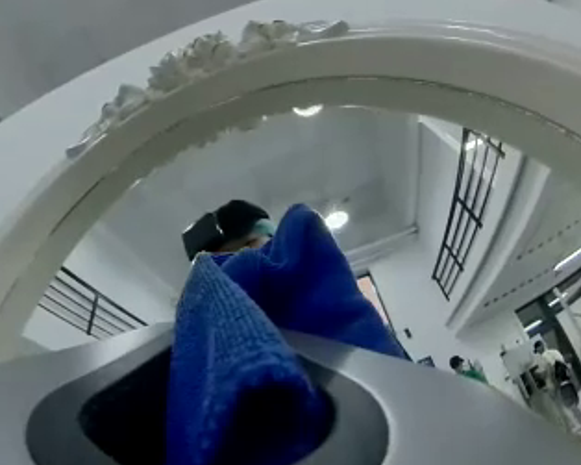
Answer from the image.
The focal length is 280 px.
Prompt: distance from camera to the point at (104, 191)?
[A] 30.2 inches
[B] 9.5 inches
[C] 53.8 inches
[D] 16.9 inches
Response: [B] 9.5 inches

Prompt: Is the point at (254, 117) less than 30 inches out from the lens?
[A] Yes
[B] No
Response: [A] Yes

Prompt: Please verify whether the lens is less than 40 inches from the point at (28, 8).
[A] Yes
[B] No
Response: [B] No

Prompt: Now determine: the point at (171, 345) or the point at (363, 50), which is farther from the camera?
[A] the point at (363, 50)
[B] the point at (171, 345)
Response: [A] the point at (363, 50)

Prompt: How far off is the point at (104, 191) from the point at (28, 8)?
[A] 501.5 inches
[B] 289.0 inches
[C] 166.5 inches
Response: [C] 166.5 inches

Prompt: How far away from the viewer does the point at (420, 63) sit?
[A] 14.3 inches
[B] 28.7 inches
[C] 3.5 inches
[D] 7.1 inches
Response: [D] 7.1 inches

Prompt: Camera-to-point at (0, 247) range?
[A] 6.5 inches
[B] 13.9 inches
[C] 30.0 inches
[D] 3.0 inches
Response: [A] 6.5 inches

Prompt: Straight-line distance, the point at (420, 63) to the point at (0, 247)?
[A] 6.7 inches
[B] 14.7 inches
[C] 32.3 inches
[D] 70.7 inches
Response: [B] 14.7 inches

